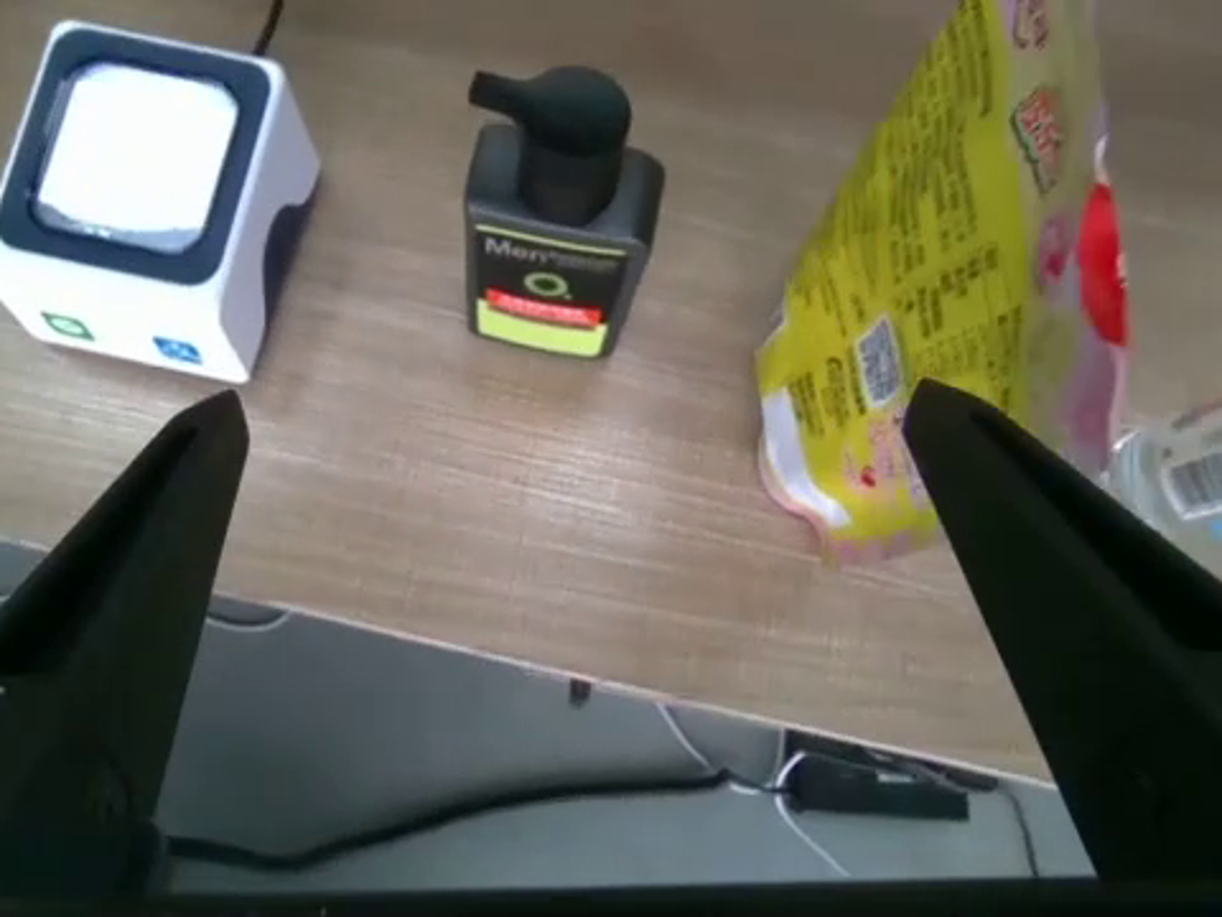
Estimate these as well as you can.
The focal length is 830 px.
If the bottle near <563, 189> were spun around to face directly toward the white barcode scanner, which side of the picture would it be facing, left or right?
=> Left
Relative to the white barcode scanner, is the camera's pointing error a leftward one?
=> No
